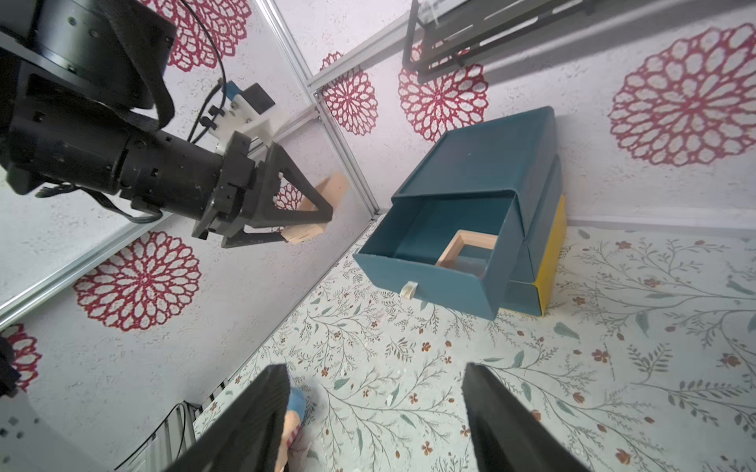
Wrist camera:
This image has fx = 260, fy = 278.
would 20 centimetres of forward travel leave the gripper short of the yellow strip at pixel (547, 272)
yes
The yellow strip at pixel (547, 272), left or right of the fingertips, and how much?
Roughly 26.1 centimetres to the right.
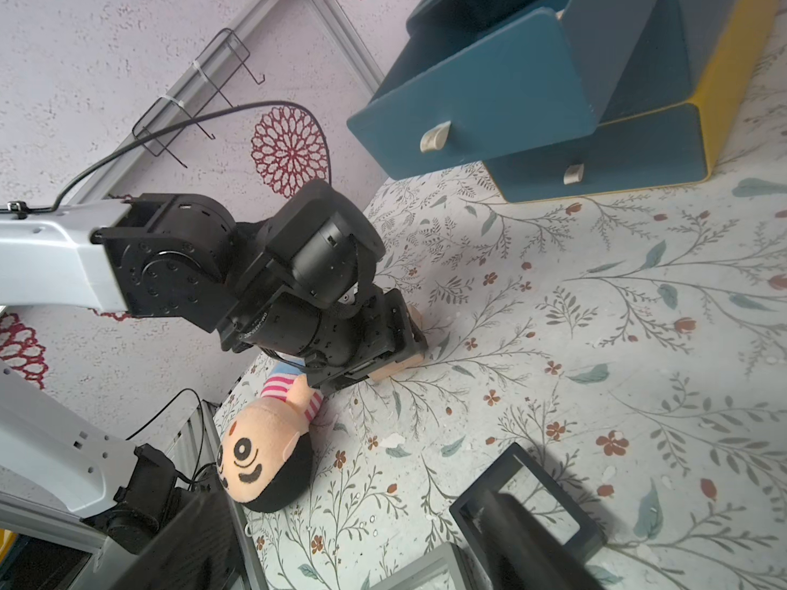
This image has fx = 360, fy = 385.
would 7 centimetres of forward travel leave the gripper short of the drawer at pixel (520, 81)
yes
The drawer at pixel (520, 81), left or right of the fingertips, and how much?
Roughly 8.9 centimetres to the right.
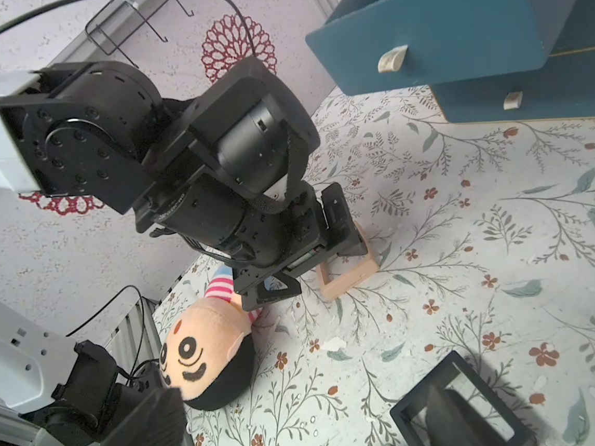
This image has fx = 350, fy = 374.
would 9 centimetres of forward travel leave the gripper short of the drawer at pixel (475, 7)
yes
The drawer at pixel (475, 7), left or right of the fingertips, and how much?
Roughly 9.7 centimetres to the right.
